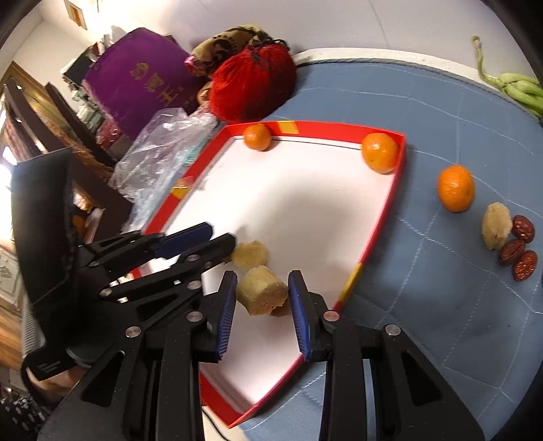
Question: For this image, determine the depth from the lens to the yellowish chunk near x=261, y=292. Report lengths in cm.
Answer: That's 10.4 cm.

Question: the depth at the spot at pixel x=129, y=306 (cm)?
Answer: 8.6 cm from the camera.

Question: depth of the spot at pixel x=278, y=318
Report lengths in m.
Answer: About 0.146 m from the camera.

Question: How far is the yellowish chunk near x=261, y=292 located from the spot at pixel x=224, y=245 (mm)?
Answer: About 64 mm, straight-line.

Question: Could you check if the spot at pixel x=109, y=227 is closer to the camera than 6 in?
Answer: no

